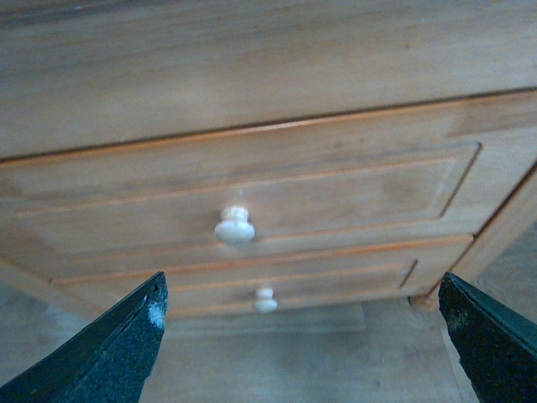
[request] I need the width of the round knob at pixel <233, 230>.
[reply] Something like 2.2 centimeters.
